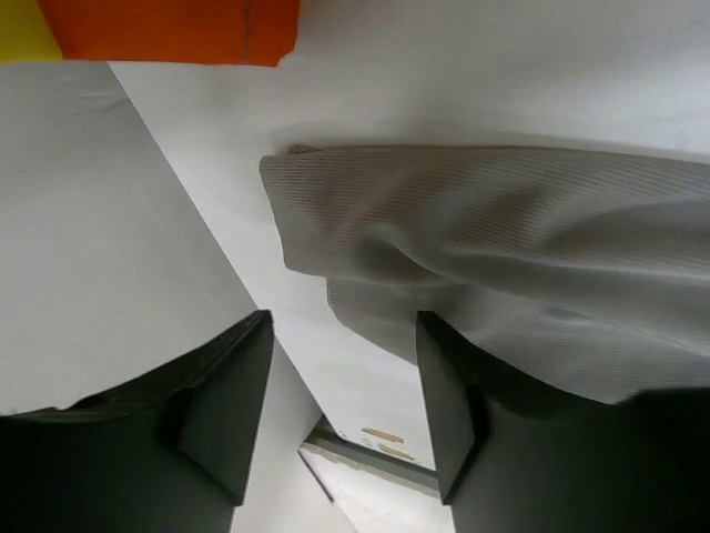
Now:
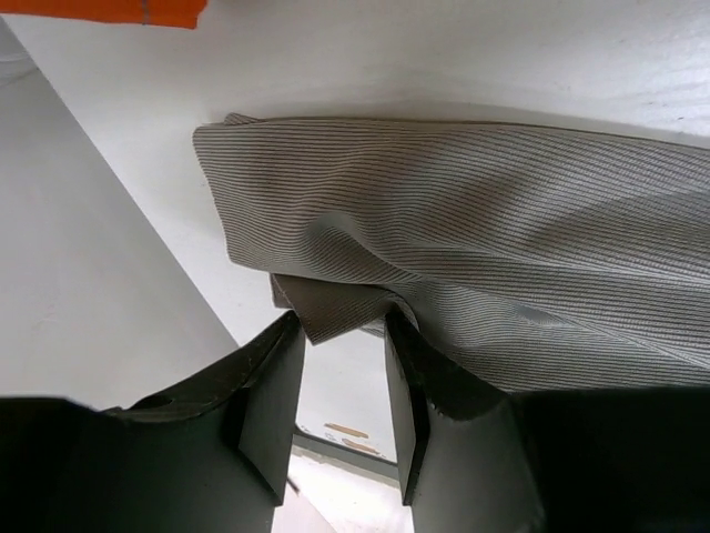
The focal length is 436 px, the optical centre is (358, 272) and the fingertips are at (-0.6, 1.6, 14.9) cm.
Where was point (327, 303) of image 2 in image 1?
[371, 304]
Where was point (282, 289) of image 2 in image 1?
[332, 291]
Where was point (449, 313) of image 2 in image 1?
[480, 313]
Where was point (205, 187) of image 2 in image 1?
[267, 205]
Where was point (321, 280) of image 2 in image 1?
[366, 283]
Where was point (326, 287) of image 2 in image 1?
[370, 289]
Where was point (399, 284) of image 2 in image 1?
[436, 285]
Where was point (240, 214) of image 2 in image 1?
[296, 228]
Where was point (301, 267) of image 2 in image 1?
[349, 272]
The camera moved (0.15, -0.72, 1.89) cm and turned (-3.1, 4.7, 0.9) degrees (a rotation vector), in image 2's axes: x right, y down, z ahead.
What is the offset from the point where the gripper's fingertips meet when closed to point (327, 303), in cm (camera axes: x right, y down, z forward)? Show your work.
Match in image 1: (371, 304)
Lens distortion: small
Without the rotation = (371, 304) rotated by (3.1, -4.7, -0.9) degrees = (336, 280)
Shift in y = 280 - 303 = -23 px
Pixels from centre = 280 - 272 = 8 px
Depth = (focal length * move down - pixels from centre * move ahead) / shift = (436 * (-0.72) - 8 * 1.89) / (-23) = (-313.92 - 15.12) / (-23) = -329.04 / (-23) = 14.3 cm
Right of the camera = (x - centre x) * depth / focal length = (327 - 358) * 14.3 / 436 = -1.0 cm
Down from the camera = (y - centre y) * depth / focal length = (303 - 272) * 14.3 / 436 = 1.0 cm
From the fingertips = (right, down, depth) - fingertips = (-1.0, 1.0, 14.3) - (-0.6, 1.6, 14.9) = (-0.4, -0.6, -0.6) cm
Would closing now pinch that exact spot? yes
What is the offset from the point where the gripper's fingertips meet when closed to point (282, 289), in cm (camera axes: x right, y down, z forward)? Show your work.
Match in image 1: (332, 291)
Lens distortion: small
Without the rotation = (332, 291) rotated by (3.1, -4.7, -0.9) degrees = (296, 268)
Shift in y = 268 - 289 = -21 px
Pixels from centre = 268 - 272 = -4 px
Depth = (focal length * move down - pixels from centre * move ahead) / shift = (436 * (-0.72) - (-4) * 1.89) / (-21) = (-313.92 - (-7.56)) / (-21) = -306.36 / (-21) = 14.6 cm
Right of the camera = (x - centre x) * depth / focal length = (282 - 358) * 14.6 / 436 = -2.5 cm
Down from the camera = (y - centre y) * depth / focal length = (289 - 272) * 14.6 / 436 = 0.6 cm
From the fingertips = (right, down, depth) - fingertips = (-2.5, 0.6, 14.6) - (-0.6, 1.6, 14.9) = (-1.9, -1.0, -0.3) cm
Would closing now pinch that exact spot? maybe
